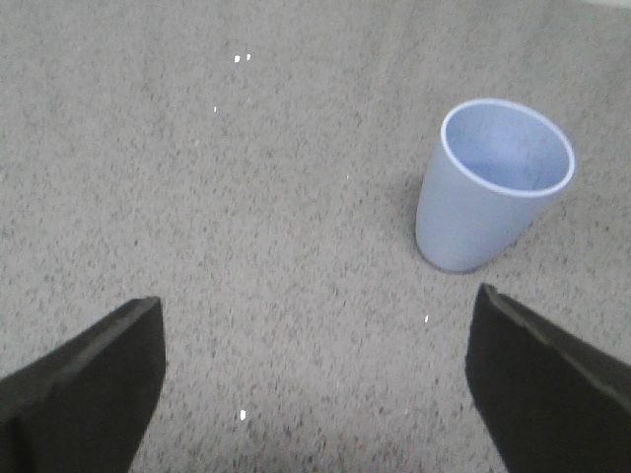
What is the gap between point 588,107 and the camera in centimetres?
49.0

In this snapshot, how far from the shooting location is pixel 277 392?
0.952 ft

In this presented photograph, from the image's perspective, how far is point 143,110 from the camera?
1.390 ft

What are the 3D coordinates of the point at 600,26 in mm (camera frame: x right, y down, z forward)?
(343, -227, 587)

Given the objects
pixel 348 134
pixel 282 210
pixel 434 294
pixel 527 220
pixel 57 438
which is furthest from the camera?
pixel 348 134

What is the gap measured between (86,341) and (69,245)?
287mm

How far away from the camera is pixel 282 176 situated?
39.4 centimetres

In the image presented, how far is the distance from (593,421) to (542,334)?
0.053 feet

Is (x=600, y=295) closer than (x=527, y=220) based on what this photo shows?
No

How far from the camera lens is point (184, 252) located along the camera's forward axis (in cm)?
34.2

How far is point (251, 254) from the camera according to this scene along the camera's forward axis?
347 mm

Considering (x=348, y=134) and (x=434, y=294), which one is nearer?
(x=434, y=294)

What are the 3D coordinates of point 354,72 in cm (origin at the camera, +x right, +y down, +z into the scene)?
(3.8, -14.3, 48.6)

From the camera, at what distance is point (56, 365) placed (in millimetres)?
73

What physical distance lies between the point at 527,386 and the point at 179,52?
0.466 metres

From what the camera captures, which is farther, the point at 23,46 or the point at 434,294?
the point at 23,46

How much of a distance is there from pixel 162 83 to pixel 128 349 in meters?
0.402

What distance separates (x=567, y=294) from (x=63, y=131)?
0.412 meters

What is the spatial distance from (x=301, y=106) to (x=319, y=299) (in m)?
0.198

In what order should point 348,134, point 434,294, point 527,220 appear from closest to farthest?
point 527,220, point 434,294, point 348,134

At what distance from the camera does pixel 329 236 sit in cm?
36.3

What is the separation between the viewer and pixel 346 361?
1.004 ft

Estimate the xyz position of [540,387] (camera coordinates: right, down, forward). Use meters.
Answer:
(0.037, 0.029, 0.081)
